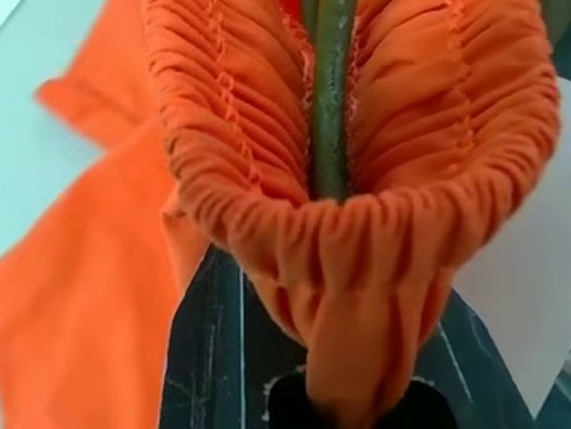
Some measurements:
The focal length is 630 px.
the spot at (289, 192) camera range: 6.8 cm
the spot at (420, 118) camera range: 6.8 cm
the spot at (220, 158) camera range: 6.1 cm
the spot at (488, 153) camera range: 6.2 cm
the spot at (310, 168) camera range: 7.4 cm
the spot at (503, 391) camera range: 6.1 cm
